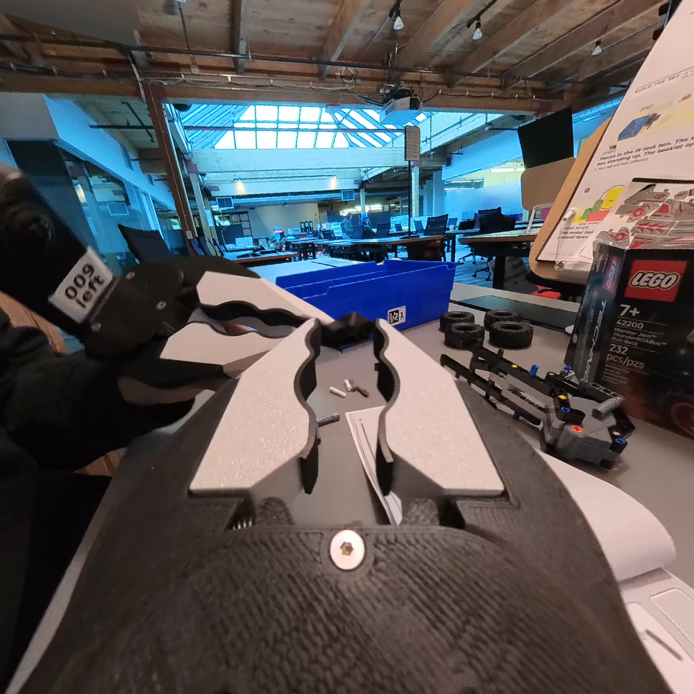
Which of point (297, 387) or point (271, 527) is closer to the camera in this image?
point (271, 527)

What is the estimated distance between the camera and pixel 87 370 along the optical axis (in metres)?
0.256

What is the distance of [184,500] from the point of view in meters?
0.061

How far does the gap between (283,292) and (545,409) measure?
0.748 feet

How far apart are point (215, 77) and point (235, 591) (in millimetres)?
5866

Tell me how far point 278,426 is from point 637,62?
332.62 inches

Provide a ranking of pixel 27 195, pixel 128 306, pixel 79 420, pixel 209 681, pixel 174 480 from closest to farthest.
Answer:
pixel 209 681 < pixel 174 480 < pixel 27 195 < pixel 128 306 < pixel 79 420

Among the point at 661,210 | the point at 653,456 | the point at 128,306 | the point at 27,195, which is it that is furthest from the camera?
the point at 661,210

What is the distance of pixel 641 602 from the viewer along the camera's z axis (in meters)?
0.132

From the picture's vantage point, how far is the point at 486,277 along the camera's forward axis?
4.392 m

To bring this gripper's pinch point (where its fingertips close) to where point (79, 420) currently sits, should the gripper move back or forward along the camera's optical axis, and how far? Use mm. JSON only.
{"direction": "forward", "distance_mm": 99}

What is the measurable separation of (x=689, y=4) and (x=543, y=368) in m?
0.489

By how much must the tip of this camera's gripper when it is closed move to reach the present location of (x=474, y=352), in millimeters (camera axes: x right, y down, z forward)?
(126, 20, 136)

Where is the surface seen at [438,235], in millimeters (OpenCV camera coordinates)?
(1099, -1338, 3506)

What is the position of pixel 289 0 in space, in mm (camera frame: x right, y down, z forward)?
(-663, -4013, 3369)

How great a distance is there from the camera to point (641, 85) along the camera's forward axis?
0.377m

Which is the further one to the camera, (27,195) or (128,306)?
(128,306)

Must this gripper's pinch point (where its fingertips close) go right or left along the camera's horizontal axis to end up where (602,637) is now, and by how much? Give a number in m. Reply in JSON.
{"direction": "right", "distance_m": 0.038}

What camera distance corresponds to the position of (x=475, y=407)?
8.3 cm

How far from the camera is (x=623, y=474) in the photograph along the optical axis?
0.662 ft

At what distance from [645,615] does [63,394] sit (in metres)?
0.400

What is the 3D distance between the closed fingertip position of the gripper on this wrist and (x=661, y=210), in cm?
41.0

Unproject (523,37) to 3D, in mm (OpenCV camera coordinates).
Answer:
(2432, -4269, 4011)

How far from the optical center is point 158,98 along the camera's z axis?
4.002 meters

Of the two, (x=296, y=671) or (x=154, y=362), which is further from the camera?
(x=154, y=362)

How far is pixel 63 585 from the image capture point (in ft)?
0.537

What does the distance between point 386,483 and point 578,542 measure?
1.57 inches
